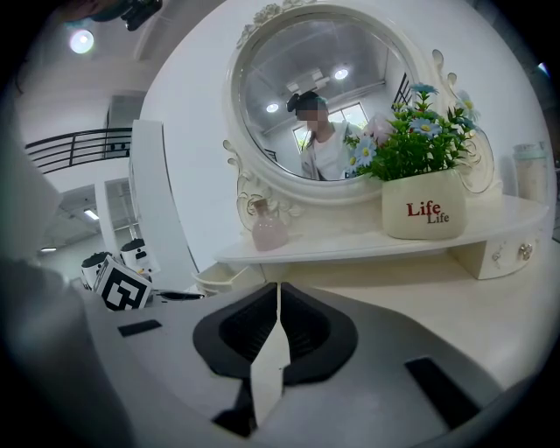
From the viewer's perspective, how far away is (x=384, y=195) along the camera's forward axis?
0.157 metres

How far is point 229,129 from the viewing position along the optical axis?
1.077ft

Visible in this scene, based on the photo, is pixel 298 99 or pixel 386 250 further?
pixel 298 99

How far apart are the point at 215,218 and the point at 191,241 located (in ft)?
1.410

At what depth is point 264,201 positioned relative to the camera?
0.891ft

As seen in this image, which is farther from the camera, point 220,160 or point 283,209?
point 220,160

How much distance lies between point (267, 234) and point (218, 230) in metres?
0.394

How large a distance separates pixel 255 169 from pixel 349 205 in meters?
0.237

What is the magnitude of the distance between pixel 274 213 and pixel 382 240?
0.250m

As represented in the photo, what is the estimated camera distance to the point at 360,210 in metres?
0.240

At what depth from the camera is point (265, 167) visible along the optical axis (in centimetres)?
30.8

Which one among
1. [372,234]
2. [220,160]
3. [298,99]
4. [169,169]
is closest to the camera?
[372,234]

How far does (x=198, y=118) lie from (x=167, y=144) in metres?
0.514

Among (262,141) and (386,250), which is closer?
(386,250)

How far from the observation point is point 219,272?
0.319m

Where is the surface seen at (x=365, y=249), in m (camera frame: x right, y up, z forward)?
(0.114, -0.039, 0.159)

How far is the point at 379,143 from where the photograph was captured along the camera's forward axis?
0.140 metres

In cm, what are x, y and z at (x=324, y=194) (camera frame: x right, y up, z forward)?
(8.8, 5.3, 25.9)

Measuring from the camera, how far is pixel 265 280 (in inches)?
10.96

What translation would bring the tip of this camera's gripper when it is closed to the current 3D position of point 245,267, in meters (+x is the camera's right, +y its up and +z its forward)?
(-0.071, -0.050, 0.171)

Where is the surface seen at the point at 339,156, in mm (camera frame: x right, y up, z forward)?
(123, 137, 252)

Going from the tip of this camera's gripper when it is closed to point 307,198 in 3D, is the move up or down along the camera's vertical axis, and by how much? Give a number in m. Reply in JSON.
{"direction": "up", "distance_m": 0.101}

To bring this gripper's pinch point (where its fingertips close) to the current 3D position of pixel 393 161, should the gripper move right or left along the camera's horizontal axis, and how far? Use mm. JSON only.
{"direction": "right", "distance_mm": 149}

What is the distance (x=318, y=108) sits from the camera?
243 mm

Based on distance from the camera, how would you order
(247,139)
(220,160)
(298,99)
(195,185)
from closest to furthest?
(298,99) < (247,139) < (220,160) < (195,185)

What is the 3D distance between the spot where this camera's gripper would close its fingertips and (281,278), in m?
0.206

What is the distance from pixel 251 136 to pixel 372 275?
1.433 ft
